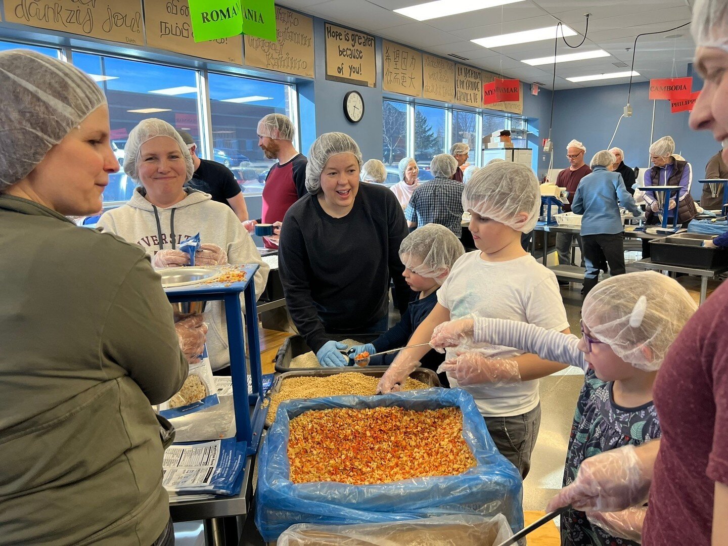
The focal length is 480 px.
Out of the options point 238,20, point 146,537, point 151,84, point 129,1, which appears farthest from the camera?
point 151,84

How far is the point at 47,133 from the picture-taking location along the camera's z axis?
27.7 inches

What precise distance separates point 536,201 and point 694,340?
1114 millimetres

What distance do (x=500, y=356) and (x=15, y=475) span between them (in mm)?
1077

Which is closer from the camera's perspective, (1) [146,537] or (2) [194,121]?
(1) [146,537]

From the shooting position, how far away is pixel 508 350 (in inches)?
51.6

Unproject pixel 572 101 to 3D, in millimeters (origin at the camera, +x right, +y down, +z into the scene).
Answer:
(4752, -3899, 10992)

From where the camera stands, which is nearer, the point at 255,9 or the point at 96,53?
the point at 255,9

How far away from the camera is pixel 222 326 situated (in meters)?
1.43

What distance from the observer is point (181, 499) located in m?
0.91

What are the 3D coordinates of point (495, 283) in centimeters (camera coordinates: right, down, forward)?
(36, 3, 133)

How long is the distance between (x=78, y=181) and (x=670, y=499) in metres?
0.89

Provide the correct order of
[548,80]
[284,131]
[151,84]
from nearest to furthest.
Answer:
[284,131], [151,84], [548,80]

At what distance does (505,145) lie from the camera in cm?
659

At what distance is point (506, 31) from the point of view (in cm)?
606

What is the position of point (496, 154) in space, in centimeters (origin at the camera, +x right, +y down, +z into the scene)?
(207, -185, 757)

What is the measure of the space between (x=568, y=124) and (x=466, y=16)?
6789mm

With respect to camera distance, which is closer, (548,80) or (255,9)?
(255,9)

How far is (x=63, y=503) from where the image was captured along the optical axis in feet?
2.15

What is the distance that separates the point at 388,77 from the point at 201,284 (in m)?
6.26

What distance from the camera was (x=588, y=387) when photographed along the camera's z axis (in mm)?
1144

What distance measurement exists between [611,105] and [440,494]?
11671 mm

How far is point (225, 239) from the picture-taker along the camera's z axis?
1.56 metres
